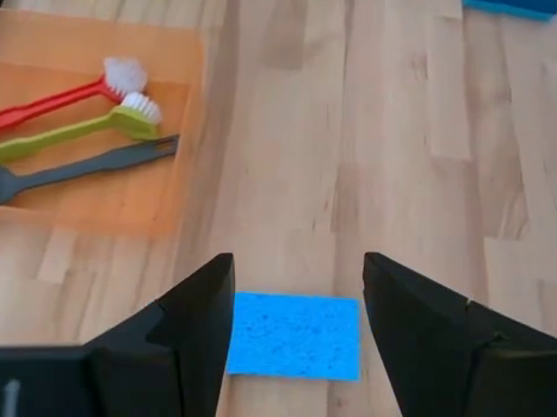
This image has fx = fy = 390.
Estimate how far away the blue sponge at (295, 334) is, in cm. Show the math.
Real size ≈ 6.3 cm
Edge pixels: (293, 377), (297, 295)
Size in the image = √((297 − 293)² + (377 − 295)²) = 82 px
Depth = focal length × real size ÷ size in the image = 390 × 6.3 ÷ 82 = 30.0 cm
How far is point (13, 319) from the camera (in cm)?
31.4
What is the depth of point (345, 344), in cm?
30.6
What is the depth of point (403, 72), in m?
0.421
